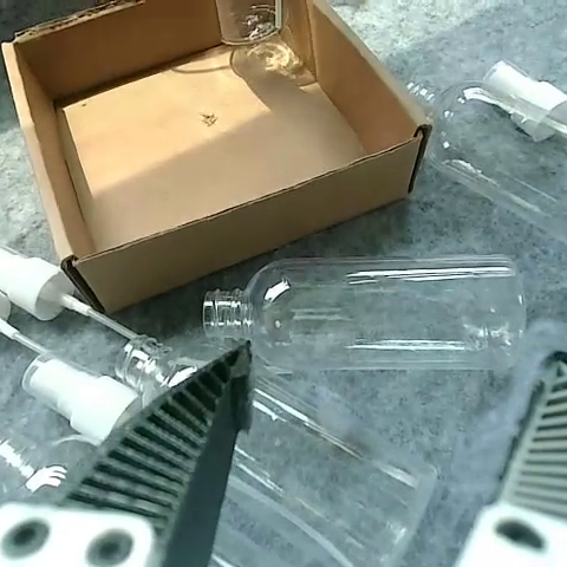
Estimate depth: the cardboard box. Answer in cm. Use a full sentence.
The camera depth at the cardboard box is 21.5 cm.

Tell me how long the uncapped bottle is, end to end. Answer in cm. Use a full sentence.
At full length, the uncapped bottle measures close to 13.1 cm.

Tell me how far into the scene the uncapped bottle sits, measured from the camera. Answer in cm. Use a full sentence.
Along the camera's viewing axis, the uncapped bottle is 22.0 cm out.

